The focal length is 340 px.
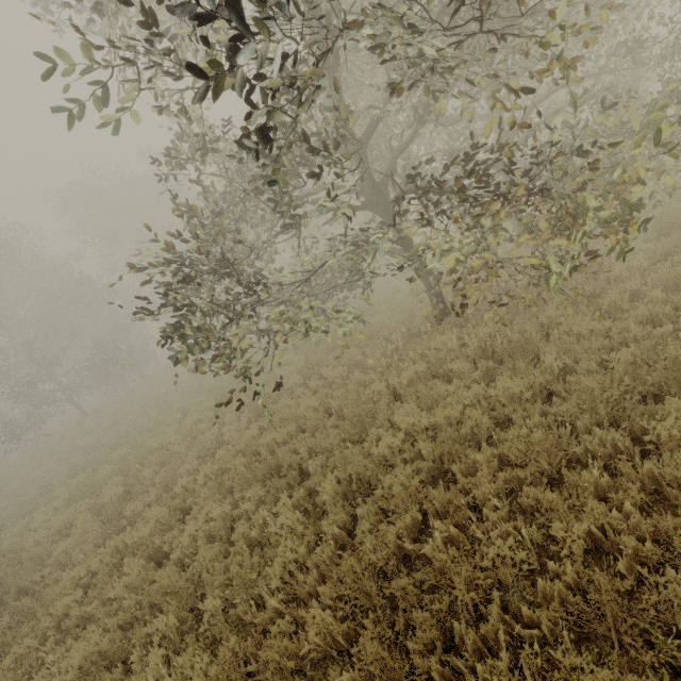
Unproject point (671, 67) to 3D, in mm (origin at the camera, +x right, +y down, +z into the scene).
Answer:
(7864, -6475, 8078)

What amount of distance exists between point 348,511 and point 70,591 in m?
5.99

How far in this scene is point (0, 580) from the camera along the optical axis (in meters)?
7.76

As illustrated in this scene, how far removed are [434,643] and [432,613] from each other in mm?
231

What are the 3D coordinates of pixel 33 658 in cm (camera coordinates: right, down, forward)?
(-497, 514, 551)

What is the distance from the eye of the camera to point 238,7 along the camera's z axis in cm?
214

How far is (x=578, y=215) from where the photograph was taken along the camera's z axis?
6.07 meters

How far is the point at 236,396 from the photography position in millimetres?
13984

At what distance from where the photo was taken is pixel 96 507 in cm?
962

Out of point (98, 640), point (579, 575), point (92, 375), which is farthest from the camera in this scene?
point (92, 375)

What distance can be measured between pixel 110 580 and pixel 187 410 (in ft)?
30.6

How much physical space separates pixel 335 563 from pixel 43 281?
32289 mm

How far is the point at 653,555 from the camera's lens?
2994 mm

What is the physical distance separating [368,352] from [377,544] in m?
6.74

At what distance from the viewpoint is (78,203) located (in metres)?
29.2

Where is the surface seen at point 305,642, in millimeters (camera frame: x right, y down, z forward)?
(-364, 3172, 3580)

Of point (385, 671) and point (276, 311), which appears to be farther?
point (276, 311)

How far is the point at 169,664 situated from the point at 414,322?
939 cm

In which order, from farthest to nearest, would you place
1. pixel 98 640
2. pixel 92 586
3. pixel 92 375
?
pixel 92 375, pixel 92 586, pixel 98 640

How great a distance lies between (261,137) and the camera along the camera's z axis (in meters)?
2.94

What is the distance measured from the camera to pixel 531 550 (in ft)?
12.3

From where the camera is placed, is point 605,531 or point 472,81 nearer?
point 605,531
